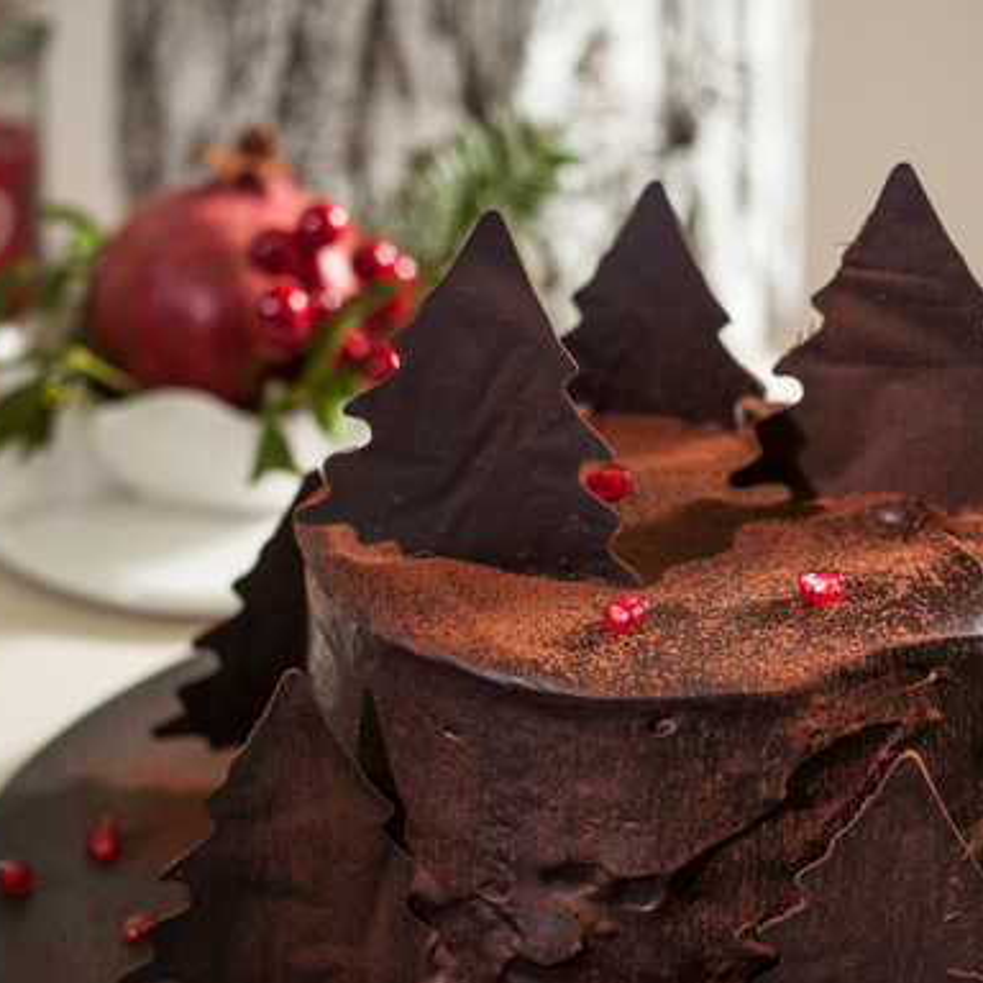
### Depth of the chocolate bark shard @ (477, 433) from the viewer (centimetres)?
59.1 cm.

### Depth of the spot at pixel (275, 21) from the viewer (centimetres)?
105.9 cm.

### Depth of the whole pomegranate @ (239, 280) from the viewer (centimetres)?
81.5 cm.

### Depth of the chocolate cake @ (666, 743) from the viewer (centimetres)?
55.9 cm.

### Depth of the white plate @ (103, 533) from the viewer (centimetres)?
83.8 cm.

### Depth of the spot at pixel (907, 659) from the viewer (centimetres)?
56.8 cm.

